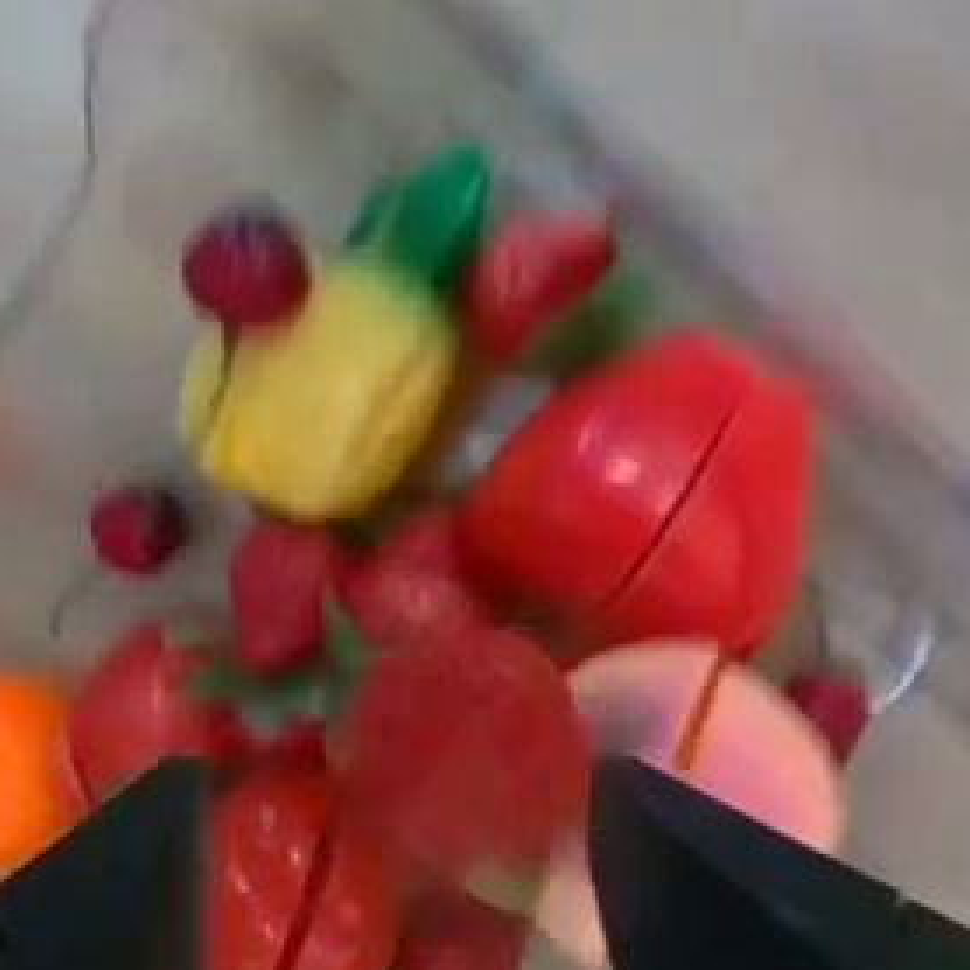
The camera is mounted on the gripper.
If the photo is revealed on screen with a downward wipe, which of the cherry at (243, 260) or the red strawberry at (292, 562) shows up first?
the cherry
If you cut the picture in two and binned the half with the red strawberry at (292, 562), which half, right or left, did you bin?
left
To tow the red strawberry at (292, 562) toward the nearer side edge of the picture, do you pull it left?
yes
